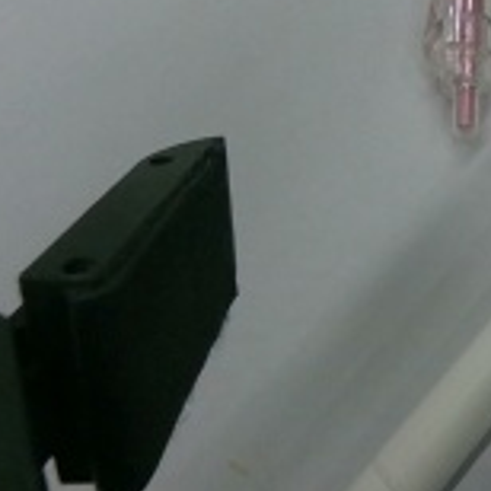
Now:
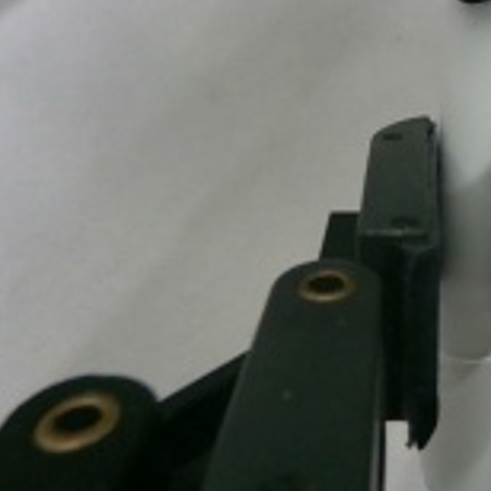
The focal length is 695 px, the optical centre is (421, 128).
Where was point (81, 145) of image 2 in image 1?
out of view
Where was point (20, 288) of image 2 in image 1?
out of view
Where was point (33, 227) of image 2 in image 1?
out of view
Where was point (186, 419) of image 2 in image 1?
on the gripper
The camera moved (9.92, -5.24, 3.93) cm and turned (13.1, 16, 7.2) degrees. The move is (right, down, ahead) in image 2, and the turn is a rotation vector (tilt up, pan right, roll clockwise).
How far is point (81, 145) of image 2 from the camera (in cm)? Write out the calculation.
Match in image 1: out of view, so can't triangulate
Depth by eye ~ 18.1 cm
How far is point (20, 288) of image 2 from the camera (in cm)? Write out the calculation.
Match in image 1: out of view, so can't triangulate
Depth by eye ~ 15.7 cm
